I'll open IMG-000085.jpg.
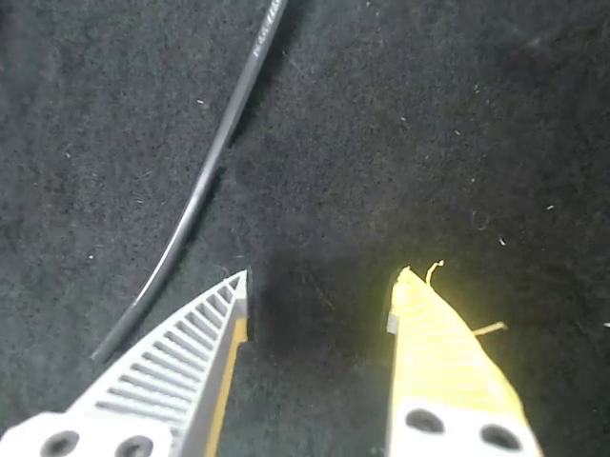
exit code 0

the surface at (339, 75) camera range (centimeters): 13.7
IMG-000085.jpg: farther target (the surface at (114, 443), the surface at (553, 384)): surface at (553, 384)
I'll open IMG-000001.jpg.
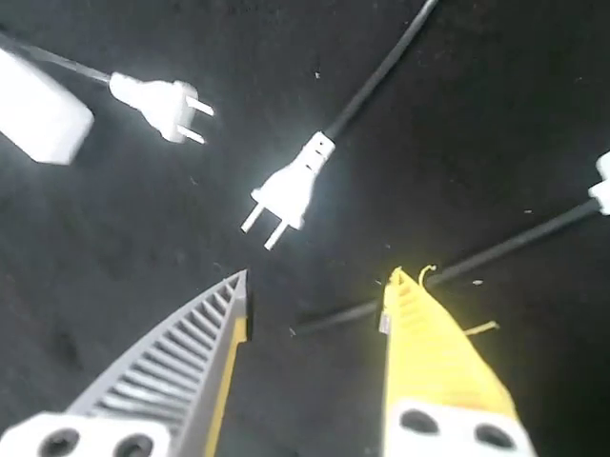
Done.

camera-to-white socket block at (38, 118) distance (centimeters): 19.6
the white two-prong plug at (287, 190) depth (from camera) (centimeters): 18.8
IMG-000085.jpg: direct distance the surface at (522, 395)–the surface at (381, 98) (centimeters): 10.0
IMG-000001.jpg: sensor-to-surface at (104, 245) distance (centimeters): 21.8
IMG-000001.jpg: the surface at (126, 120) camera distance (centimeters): 21.2
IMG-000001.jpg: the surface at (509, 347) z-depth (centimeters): 17.9
